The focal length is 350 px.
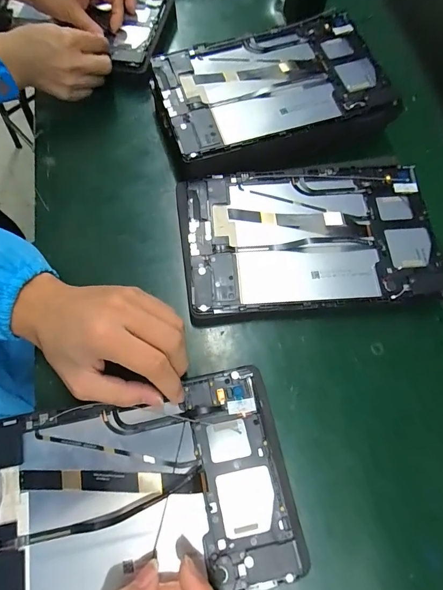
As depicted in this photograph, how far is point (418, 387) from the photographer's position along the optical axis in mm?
345

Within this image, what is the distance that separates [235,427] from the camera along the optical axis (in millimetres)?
296

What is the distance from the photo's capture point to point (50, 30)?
13.77 inches

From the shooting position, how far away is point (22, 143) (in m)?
1.16

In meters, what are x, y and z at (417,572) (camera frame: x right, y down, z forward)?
(0.151, 0.216, 0.297)

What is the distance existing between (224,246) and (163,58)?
232 mm

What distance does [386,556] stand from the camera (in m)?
0.30

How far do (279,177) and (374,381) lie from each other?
0.22 meters

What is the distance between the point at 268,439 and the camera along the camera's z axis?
29.6 cm

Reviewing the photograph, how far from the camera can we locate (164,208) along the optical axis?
381mm

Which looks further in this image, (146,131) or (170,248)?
(146,131)

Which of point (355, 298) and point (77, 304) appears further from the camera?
point (355, 298)

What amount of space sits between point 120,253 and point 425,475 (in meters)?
0.35

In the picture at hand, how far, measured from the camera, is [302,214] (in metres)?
0.36

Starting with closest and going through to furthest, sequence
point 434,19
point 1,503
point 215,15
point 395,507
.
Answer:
point 1,503, point 395,507, point 215,15, point 434,19

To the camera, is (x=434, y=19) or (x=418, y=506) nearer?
(x=418, y=506)

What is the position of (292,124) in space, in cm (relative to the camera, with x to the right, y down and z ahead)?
(7.2, -17.6, 35.8)

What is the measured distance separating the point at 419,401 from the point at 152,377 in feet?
0.82

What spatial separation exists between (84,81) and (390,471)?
0.51 metres

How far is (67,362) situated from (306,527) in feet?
0.77

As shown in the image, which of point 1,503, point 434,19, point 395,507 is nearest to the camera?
point 1,503

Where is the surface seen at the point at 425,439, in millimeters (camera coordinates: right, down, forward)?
(181, 129, 336)

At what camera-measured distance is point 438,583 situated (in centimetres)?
29.5
